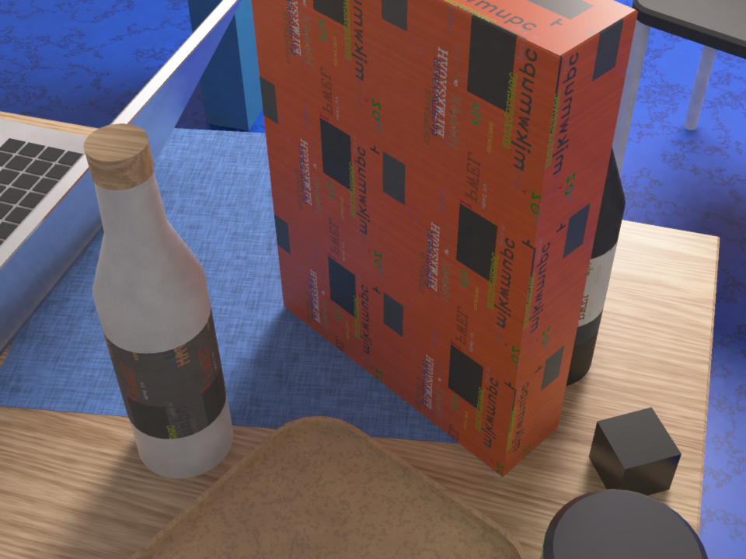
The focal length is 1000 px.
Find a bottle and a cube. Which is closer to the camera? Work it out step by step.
Bottle: at (155, 314), depth ≈ 51.2 cm
Cube: at (634, 453), depth ≈ 57.6 cm
Depths: 51.2 < 57.6
Answer: bottle
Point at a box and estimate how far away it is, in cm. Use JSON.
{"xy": [444, 193], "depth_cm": 50.5}
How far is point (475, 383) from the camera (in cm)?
57.5
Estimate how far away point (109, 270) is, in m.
0.505
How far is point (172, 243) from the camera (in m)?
0.509
